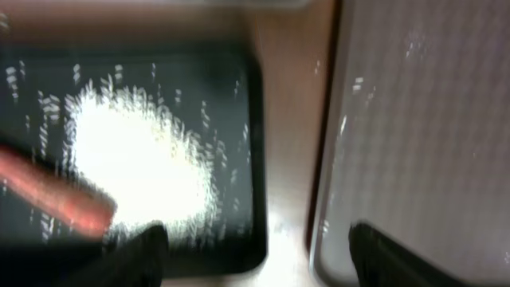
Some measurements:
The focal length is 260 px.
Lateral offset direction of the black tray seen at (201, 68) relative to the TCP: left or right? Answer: Left.
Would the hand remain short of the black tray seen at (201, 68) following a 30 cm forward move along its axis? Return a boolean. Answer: False
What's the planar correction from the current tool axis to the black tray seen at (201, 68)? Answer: 4.5 cm left; 3.5 cm up.
